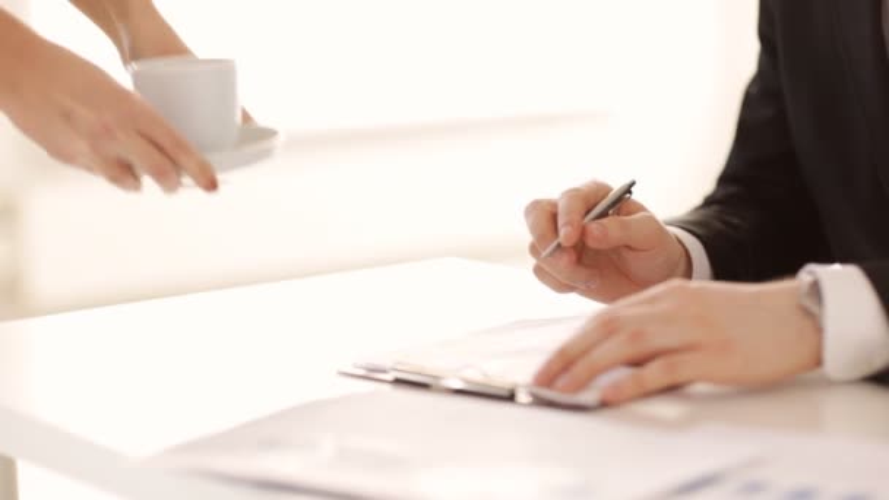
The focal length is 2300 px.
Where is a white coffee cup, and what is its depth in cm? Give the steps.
Pixel: (193, 97)
Opposite edges: (138, 60), (239, 130)
Size in the image = sqrt((239 - 138)**2 + (130 - 60)**2) = 123 px
Physical size ~ 10.4 cm
Depth = focal length * physical size / size in the image = 2300 * 10.4 / 123 = 194.5 cm
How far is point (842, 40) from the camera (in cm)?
232.9
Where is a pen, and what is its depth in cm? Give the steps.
Pixel: (600, 211)
Opposite edges: (540, 256), (635, 182)
Size in the image = sqrt((635 - 540)**2 + (256 - 182)**2) = 120 px
Physical size ~ 11.1 cm
Depth = focal length * physical size / size in the image = 2300 * 11.1 / 120 = 212.8 cm
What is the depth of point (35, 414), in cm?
178.6
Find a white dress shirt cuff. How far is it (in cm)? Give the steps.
Pixel: (693, 253)
Opposite edges: (673, 225), (709, 278)
Size in the image = sqrt((709 - 673)**2 + (278 - 225)**2) = 64 px
Physical size ~ 6.3 cm
Depth = focal length * physical size / size in the image = 2300 * 6.3 / 64 = 226.4 cm
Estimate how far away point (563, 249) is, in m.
2.116
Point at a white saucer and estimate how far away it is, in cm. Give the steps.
Pixel: (246, 148)
Opposite edges: (214, 165), (278, 132)
Size in the image = sqrt((278 - 214)**2 + (165 - 132)**2) = 72 px
Physical size ~ 6.2 cm
Depth = focal length * physical size / size in the image = 2300 * 6.2 / 72 = 198.1 cm
